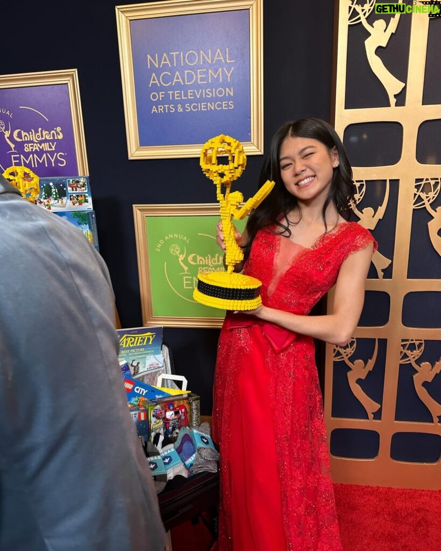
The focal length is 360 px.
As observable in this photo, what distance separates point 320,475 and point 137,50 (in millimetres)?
1820

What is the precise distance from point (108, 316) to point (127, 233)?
1.46 metres

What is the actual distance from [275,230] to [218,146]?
14.6 inches

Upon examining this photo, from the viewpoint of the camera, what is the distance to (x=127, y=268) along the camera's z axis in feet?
6.23

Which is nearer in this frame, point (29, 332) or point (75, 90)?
point (29, 332)

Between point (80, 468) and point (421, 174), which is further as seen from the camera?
point (421, 174)

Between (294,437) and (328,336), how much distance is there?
0.34 metres

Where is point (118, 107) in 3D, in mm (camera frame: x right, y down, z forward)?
(-473, -776, 1686)

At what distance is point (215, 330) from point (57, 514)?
4.91 ft

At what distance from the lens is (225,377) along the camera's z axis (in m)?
1.23

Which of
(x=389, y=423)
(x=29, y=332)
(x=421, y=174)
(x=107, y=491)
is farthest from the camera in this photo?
(x=389, y=423)

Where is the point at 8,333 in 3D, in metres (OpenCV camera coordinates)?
(-0.21, 0.06, 0.36)

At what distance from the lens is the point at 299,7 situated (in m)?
1.46

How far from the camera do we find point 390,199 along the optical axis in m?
1.50

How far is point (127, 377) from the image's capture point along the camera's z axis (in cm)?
141

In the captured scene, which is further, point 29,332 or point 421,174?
point 421,174

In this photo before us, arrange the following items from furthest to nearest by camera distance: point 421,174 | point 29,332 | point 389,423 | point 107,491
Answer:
point 389,423 > point 421,174 > point 107,491 > point 29,332

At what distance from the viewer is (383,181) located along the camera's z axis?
148 centimetres

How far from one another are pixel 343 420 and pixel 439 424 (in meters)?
0.43

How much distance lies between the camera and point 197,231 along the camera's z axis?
1.77m

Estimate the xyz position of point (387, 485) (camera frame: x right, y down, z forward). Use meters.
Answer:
(0.82, 1.02, 1.78)

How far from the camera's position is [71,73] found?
167 cm

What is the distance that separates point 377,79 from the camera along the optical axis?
4.61 feet
